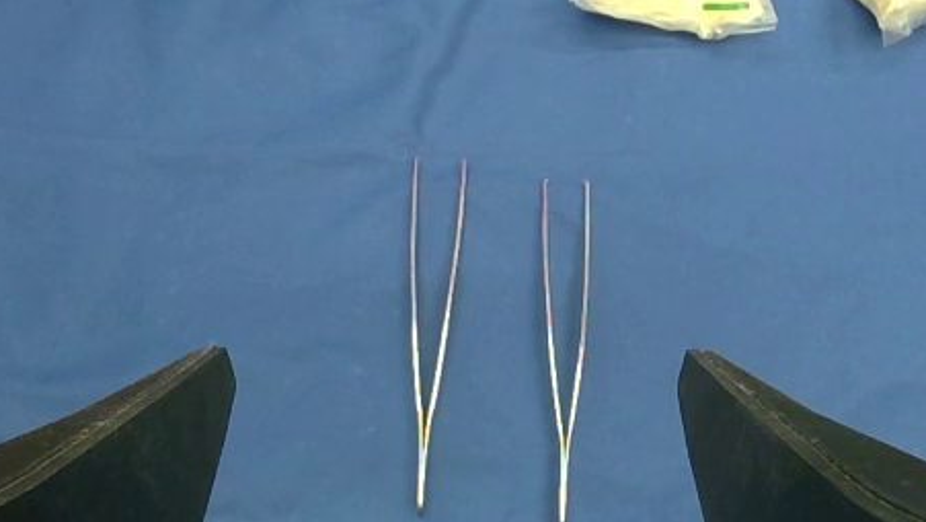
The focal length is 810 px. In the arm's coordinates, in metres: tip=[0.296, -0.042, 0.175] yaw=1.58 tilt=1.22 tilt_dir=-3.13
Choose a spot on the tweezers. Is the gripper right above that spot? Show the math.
Tweezers: at (426, 414)
Going straight down, the gripper lands at: (471, 465)
Offset right in the picture ≈ -0.017 m
Offset up in the picture ≈ 0.018 m
Picture right, in the arm's axes = (cos(yaw), sin(yaw)) = (cos(1.58), sin(1.58)) = (-0.009, 1.000)
Picture up, in the arm's axes = (-sin(yaw), cos(yaw)) = (-1.000, -0.009)
Move = offset right · picture right + offset up · picture up = -0.017 · (-0.009, 1.000) + 0.018 · (-1.000, -0.009) = (-0.018, -0.017) m
Goal = tip + move = (0.296, -0.042) + (-0.018, -0.017) = (0.278, -0.059) m
Length of the move = √((-0.018)² + (-0.017)²) = 0.025 m
Lined up (within 0.02 m)? 0.025 ≥ 0.02, so no
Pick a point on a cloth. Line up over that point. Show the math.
Cloth: at (120, 153)
Going straight down, the gripper lands at: (471, 465)
Offset right in the picture ≈ -0.147 m
Offset up in the picture ≈ 0.125 m
Picture right, in the arm's axes = (cos(yaw), sin(yaw)) = (cos(1.58), sin(1.58)) = (-0.009, 1.000)
Picture up, in the arm's axes = (-sin(yaw), cos(yaw)) = (-1.000, -0.009)
Move = offset right · picture right + offset up · picture up = -0.147 · (-0.009, 1.000) + 0.125 · (-1.000, -0.009) = (-0.124, -0.148) m
Goal = tip + move = (0.296, -0.042) + (-0.124, -0.148) = (0.172, -0.190) m
Length of the move = √((-0.124)² + (-0.148)²) = 0.193 m
Already lined up (within 0.02 m)? 0.193 ≥ 0.02, so no
